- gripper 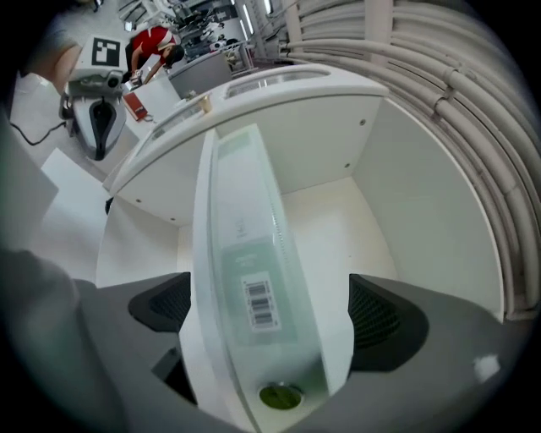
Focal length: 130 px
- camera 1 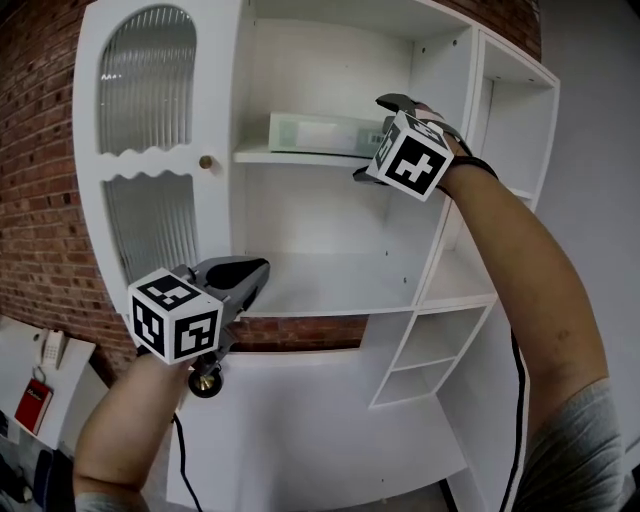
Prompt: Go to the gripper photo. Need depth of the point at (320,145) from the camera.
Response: The distance from the camera to the point at (320,145) is 22.6 cm.

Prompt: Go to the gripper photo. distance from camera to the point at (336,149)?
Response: The depth of the point at (336,149) is 24.0 cm.

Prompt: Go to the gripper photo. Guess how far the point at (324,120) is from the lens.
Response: The z-distance from the camera to the point at (324,120) is 17.8 cm.

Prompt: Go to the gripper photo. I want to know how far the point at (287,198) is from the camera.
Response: The point at (287,198) appears at a camera distance of 35.0 cm.

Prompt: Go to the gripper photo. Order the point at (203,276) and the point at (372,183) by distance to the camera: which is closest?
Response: Of the point at (203,276) and the point at (372,183), the one in front from the camera's view is the point at (203,276).

